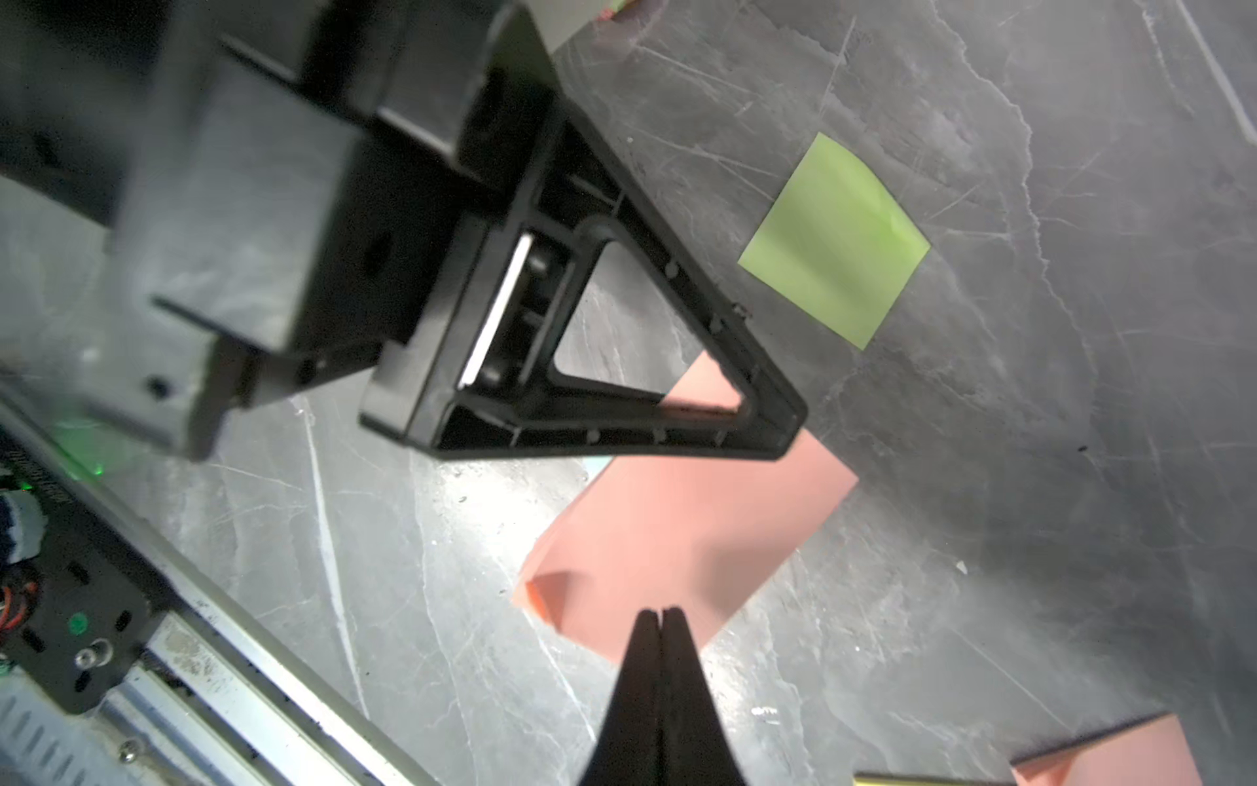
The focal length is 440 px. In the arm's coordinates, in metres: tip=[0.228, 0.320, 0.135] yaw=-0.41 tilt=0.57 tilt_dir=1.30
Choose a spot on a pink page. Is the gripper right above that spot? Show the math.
Pink page: at (678, 530)
Spot straight below the gripper: (657, 601)
Gap right in the picture ≈ 0.005 m
Gap up in the picture ≈ 0.018 m
Picture right, in the arm's axes = (cos(yaw), sin(yaw)) = (cos(-0.41), sin(-0.41)) = (0.917, -0.399)
Picture up, in the arm's axes = (-sin(yaw), cos(yaw)) = (0.399, 0.917)
Move = gap right × picture right + gap up × picture up = 0.005 × (0.917, -0.399) + 0.018 × (0.399, 0.917) = (0.012, 0.015) m
Goal = tip + move = (0.228, 0.320) + (0.012, 0.015) = (0.240, 0.335) m
Distance to move = √(0.012² + 0.015²) = 0.019 m
Lined up (within 0.02 m)? 0.019 < 0.02, so yes
